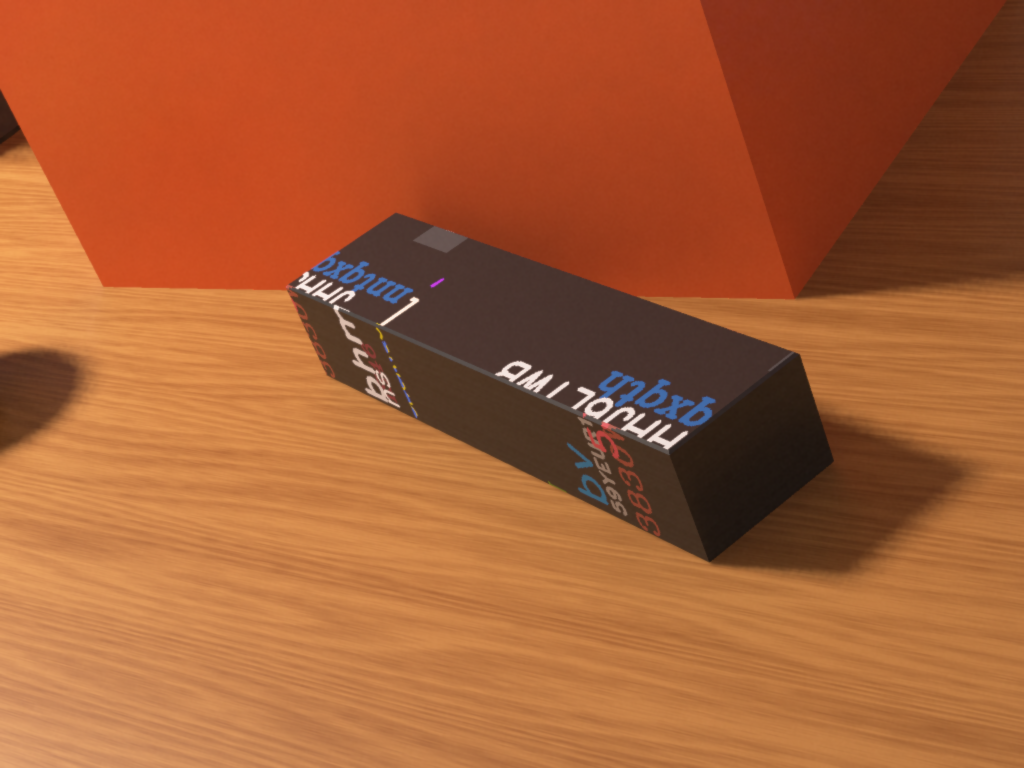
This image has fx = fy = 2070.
<question>Can you tell if the box at (569,380) is more than 0.2 meters away from the camera? Write 1 for yes and 0 for no.</question>
<answer>1</answer>
<question>Need depth of point (385,159) from the camera. A rough figure will do.</question>
<answer>0.67 meters</answer>
<question>ok so point (237,283) and point (857,41), which one is further away from the camera in this shot</question>
<answer>Point (237,283)</answer>
<question>Report the depth value at point (640,285). A rough figure will do.</question>
<answer>0.65 meters</answer>
<question>Could you work out the distance between point (411,381) and point (21,594)? A rough figure will do.</question>
<answer>0.14 meters</answer>
<question>Compute the depth of point (411,381) in camera coordinates. A rough figure will do.</question>
<answer>0.62 meters</answer>
<question>what depth is point (21,594) at
A rough figure will do.</question>
<answer>0.63 meters</answer>
